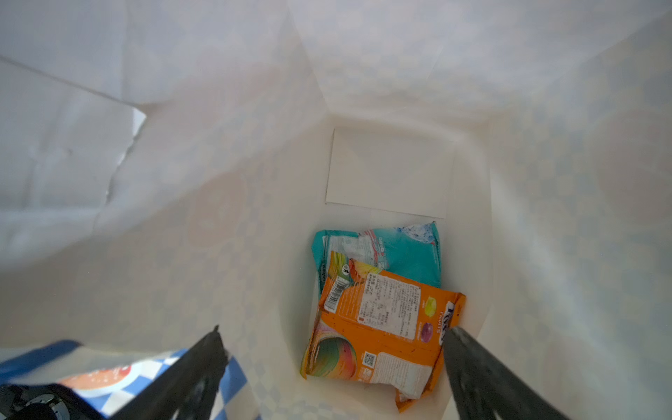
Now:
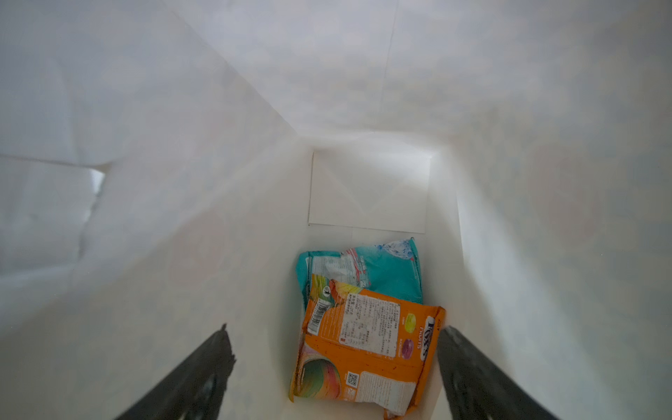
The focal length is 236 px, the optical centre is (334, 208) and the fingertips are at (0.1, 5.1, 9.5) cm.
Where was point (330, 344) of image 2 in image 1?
[348, 323]
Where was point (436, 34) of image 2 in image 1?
out of view
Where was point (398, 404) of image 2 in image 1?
[414, 387]
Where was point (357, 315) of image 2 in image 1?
[377, 295]
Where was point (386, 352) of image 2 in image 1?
[405, 334]
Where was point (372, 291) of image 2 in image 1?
[392, 273]
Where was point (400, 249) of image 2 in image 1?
[421, 233]
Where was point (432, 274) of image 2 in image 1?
[451, 261]
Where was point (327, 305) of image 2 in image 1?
[346, 284]
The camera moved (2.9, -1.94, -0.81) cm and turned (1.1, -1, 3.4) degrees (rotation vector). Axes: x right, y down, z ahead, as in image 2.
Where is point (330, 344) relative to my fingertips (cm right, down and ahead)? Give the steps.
Same point in image 1: (348, 323)
Lens distortion: small
With the camera's turn undone = (348, 323) rotated by (-1.1, 1, -3.4) degrees = (359, 328)
Shift in x = 359 - 330 = 29 px
Pixels from centre = 359 - 334 = 25 px
Depth = (focal length * move right - pixels from centre * move ahead) / shift = (236 * 2.9 - 25 * (-0.81)) / 29 = (684.4 - (-20.25)) / 29 = 704.65 / 29 = 24.3 cm
Right of the camera ≈ -0.4 cm
Down from the camera ≈ 13.1 cm
From the fingertips = (right, down, depth) - fingertips = (-0.4, 13.1, 24.3) - (0.1, 5.1, 9.5) = (-0.5, 8.0, 14.8) cm
Between the fingers? no
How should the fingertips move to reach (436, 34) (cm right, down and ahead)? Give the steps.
Same point in image 1: out of view, so can't triangulate
Depth by eye ≈ 8.5 cm
Right of the camera ≈ 3.7 cm
Down from the camera ≈ -5.8 cm
From the fingertips = (right, down, depth) - fingertips = (3.7, -5.8, 8.5) - (0.1, 5.1, 9.5) = (3.6, -10.9, -1.0) cm
Between the fingers? no
